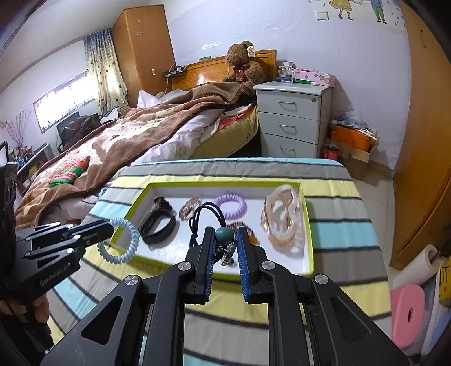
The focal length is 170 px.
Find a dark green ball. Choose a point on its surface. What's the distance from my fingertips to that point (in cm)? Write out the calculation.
Where the fingertips would meet: pixel (225, 236), depth ≈ 12.9 cm
Dark green ball: pixel (224, 235), depth ≈ 11.4 cm
Ahead = object depth − fingertip depth = 11.4 − 12.9 = -1.5 cm
Right of the fingertips ≈ -0.1 cm
Down from the fingertips ≈ -0.5 cm
Distance = √(ahead² + right² + down²) = √((-1.5)² + (-0.1)² + (-0.5)²) = 1.6 cm
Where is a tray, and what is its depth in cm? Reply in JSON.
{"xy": [169, 252], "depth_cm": 23.0}
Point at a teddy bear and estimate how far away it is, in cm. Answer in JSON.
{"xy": [248, 73], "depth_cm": 94.2}
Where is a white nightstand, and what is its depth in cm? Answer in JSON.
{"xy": [293, 111], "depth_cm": 82.5}
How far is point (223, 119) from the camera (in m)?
0.942
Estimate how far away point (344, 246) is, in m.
0.188
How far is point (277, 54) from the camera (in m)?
1.022
